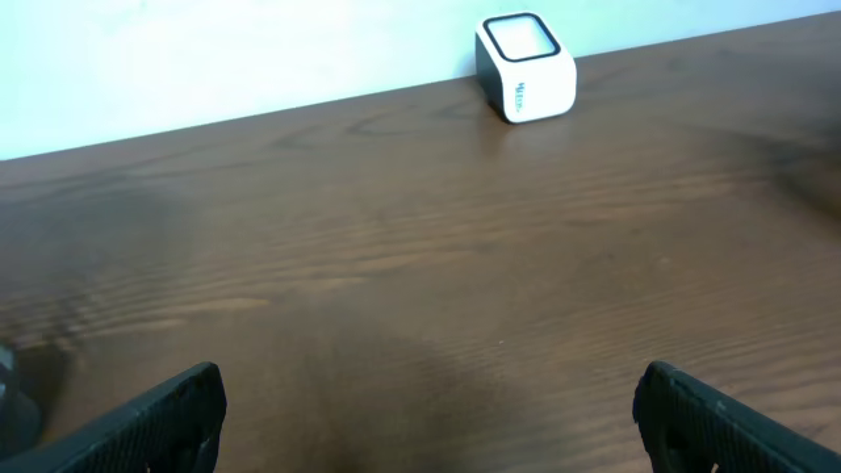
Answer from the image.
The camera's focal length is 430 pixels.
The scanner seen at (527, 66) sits 16.5 in from the gripper's fingertips.
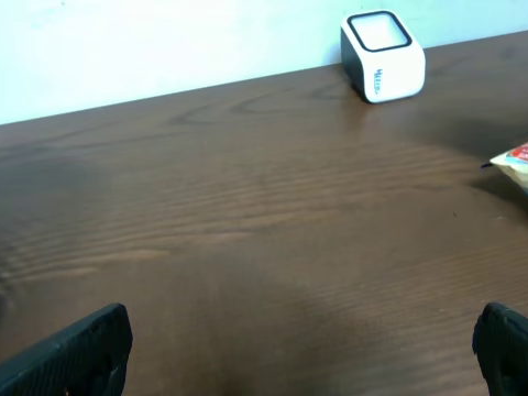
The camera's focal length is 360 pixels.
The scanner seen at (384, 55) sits 16.5 in from the gripper's fingertips.
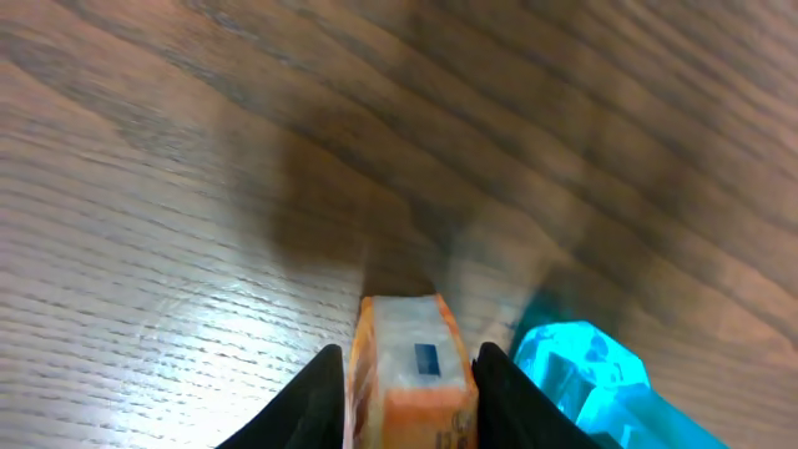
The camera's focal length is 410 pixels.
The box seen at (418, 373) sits 0.8 in from the gripper's fingertips.
